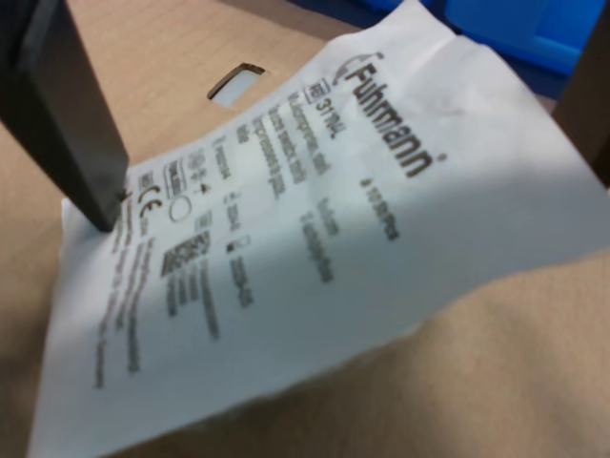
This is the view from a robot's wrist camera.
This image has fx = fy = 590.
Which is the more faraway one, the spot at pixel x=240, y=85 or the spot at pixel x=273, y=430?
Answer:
the spot at pixel x=240, y=85
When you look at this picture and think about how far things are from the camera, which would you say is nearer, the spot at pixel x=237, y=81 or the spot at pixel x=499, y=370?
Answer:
the spot at pixel x=499, y=370
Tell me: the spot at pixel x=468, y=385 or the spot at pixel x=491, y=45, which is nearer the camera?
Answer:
the spot at pixel x=468, y=385
